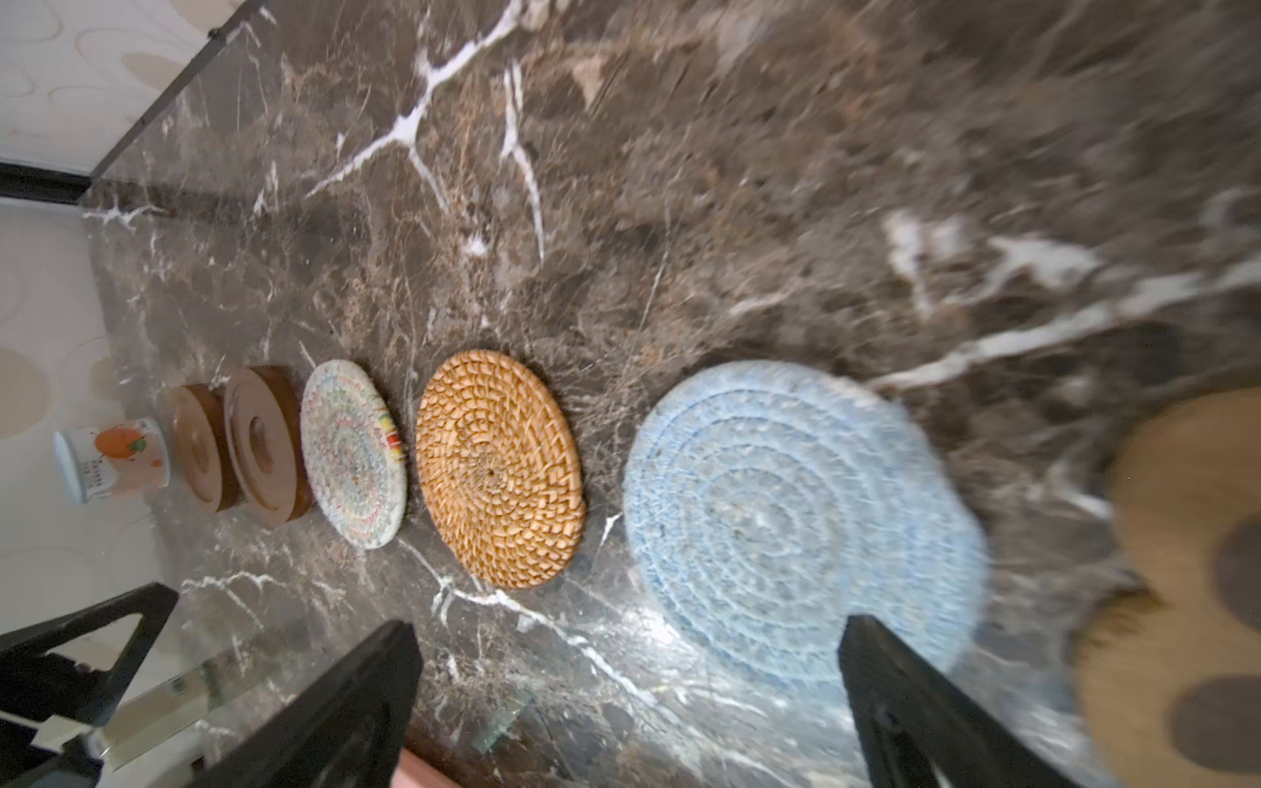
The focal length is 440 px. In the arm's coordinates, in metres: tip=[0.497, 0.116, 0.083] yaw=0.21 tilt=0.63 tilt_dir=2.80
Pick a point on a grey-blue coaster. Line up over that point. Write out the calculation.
Grey-blue coaster: at (805, 519)
Where the gripper would land: (725, 526)
Offset right in the picture ≈ 0.024 m
Offset up in the picture ≈ 0.008 m
Picture right, in the arm's axes = (cos(yaw), sin(yaw)) = (cos(0.21), sin(0.21)) = (0.978, 0.208)
Picture up, in the arm's axes = (-sin(yaw), cos(yaw)) = (-0.208, 0.978)
Move = offset right × picture right + offset up × picture up = 0.024 × (0.978, 0.208) + 0.008 × (-0.208, 0.978) = (0.022, 0.013) m
Goal = tip + move = (0.497, 0.116) + (0.022, 0.013) = (0.519, 0.129) m
Distance to move = √(0.022² + 0.013²) = 0.026 m
Lined up already (within 0.02 m)? 0.026 ≥ 0.02, so no
